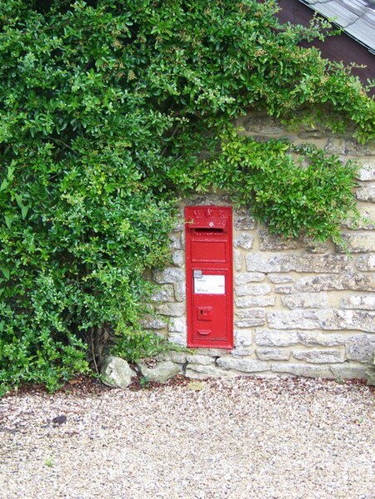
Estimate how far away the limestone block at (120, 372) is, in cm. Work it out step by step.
Endpoints: (100, 373), (136, 373)
Actual size ≈ 27.1 cm
Size in pixels = 136 − 100 = 36 px
Focal length ≈ 730 px
Depth = focal length × actual size / size in pixels = 730 × 27.1 / 36 = 549.5 cm
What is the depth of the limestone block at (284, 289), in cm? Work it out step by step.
Endpoints: (274, 290), (294, 289)
Actual size ≈ 15.0 cm
Size in pixels = √((294 − 274)² + (290 − 289)²) = 20 px
Depth = focal length × actual size / size in pixels = 730 × 15.0 / 20 = 547.5 cm
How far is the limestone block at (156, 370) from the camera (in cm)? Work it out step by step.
Endpoints: (139, 371), (180, 369)
Actual size ≈ 33.0 cm
Size in pixels = √((180 − 139)² + (371 − 369)²) = 41 px
Depth = focal length × actual size / size in pixels = 730 × 33.0 / 41 = 587.6 cm
